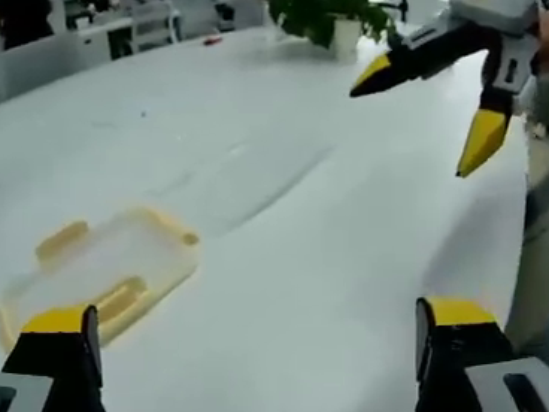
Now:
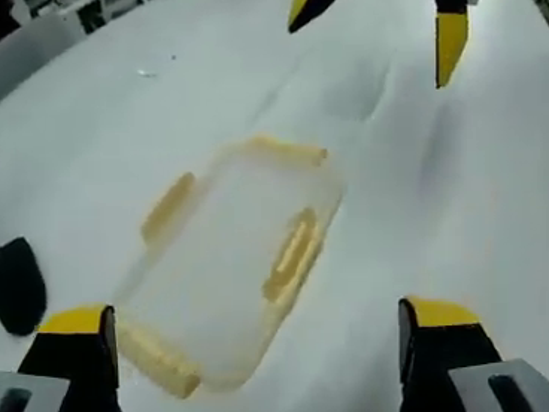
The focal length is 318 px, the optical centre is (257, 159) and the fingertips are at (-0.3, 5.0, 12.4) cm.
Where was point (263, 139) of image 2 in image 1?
[153, 213]
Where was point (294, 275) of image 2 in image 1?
[113, 318]
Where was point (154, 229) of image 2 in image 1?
[47, 253]
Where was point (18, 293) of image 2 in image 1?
out of view
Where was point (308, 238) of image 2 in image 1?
[130, 298]
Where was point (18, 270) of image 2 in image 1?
out of view
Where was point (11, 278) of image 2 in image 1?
out of view
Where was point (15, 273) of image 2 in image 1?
out of view
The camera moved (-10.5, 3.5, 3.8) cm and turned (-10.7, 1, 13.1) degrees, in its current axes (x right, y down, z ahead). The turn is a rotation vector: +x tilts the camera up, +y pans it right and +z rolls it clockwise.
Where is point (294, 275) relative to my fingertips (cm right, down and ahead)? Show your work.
In image 1: (113, 318)
Lens distortion: too large to triangulate
Depth ≈ 17.4 cm
Right of the camera ≈ 2.2 cm
Down from the camera ≈ 6.7 cm
From the fingertips = (right, down, depth) − fingertips = (2.2, 6.7, 17.4) − (-0.3, 5.0, 12.4) = (2.5, 1.7, 5.0) cm
Between the fingers? no
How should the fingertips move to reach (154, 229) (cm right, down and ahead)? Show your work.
In image 1: (47, 253)
Lens distortion: too large to triangulate
Depth ≈ 20.9 cm
Right of the camera ≈ -7.2 cm
Down from the camera ≈ 4.8 cm
From the fingertips = (right, down, depth) − fingertips = (-7.2, 4.8, 20.9) − (-0.3, 5.0, 12.4) = (-6.9, -0.2, 8.5) cm
Between the fingers? no
